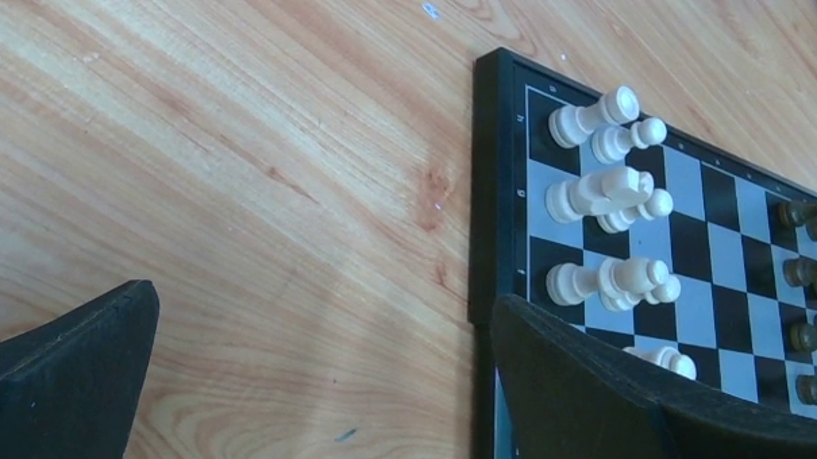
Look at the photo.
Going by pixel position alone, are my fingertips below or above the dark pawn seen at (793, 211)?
below

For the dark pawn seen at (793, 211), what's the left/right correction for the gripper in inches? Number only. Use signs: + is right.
10.3

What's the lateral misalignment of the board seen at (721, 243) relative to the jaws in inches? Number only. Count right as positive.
7.8

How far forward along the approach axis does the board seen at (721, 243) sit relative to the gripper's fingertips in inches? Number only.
4.1

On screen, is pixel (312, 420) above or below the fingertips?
below

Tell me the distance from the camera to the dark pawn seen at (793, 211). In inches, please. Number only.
12.8

